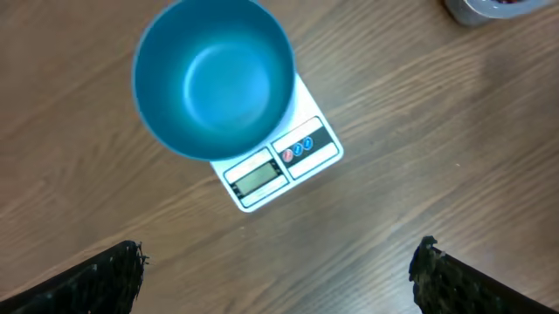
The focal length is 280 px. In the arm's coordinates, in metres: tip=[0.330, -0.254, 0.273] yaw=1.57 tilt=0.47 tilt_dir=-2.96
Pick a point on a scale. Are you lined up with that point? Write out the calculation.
Scale: pixel (301, 148)
Where the gripper would land: (299, 183)
Error right in the image ≈ 0.003 m
Error up in the image ≈ 0.045 m
Image right, in the arm's axes = (cos(yaw), sin(yaw)) = (cos(1.57), sin(1.57)) = (0.001, 1.000)
Image up, in the arm's axes = (-sin(yaw), cos(yaw)) = (-1.000, 0.001)
Move = error right * image right + error up * image up = 0.003 * (0.001, 1.000) + 0.045 * (-1.000, 0.001) = (-0.045, 0.003) m
Goal = tip + move = (0.330, -0.254) + (-0.045, 0.003) = (0.285, -0.251) m
Length of the move = sqrt((-0.045)^2 + 0.003^2) = 0.045 m
Lined up (within 0.02 m)? 0.045 >= 0.02, so no
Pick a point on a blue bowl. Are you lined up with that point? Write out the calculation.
Blue bowl: pixel (214, 70)
Where the gripper would land: (299, 183)
Error right in the image ≈ -0.102 m
Error up in the image ≈ 0.139 m
Image right, in the arm's axes = (cos(yaw), sin(yaw)) = (cos(1.57), sin(1.57)) = (0.001, 1.000)
Image up, in the arm's axes = (-sin(yaw), cos(yaw)) = (-1.000, 0.001)
Move = error right * image right + error up * image up = -0.102 * (0.001, 1.000) + 0.139 * (-1.000, 0.001) = (-0.139, -0.102) m
Goal = tip + move = (0.330, -0.254) + (-0.139, -0.102) = (0.191, -0.356) m
Length of the move = sqrt((-0.139)^2 + (-0.102)^2) = 0.172 m
Lined up (within 0.02 m)? 0.172 >= 0.02, so no
